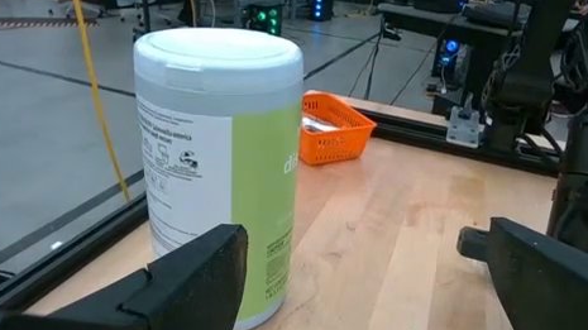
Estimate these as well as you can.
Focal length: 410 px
### How far is point (99, 176) from point (34, 48)? I need it in metres.
2.73

### What's the distance from my viewpoint to point (113, 125)? I need it in metres.
2.67

### From point (229, 166), how far is point (113, 125)? I need it in metres.
2.66

### distance from camera to point (99, 176)? I need it in metres.
2.12

### For this photo, is point (229, 166) or point (34, 48) closer to the camera?
point (229, 166)

### how much farther is point (17, 25) compared to point (14, 97)
I need it in metres.
1.83

### What distance is point (10, 79) from the camera at? I need it in metres.
3.29

